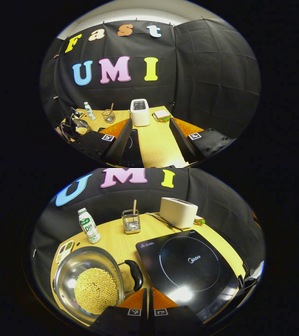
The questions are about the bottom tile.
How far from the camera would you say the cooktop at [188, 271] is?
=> Somewhere near 7 inches.
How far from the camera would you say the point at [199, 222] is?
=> Somewhere near 16 inches.
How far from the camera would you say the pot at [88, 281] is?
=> Somewhere near 7 inches.
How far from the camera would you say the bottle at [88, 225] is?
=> Somewhere near 9 inches.
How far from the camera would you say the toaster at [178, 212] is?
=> Somewhere near 12 inches.
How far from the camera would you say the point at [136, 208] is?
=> Somewhere near 21 inches.
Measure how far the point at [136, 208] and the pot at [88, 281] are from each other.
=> Looks like 24 inches.
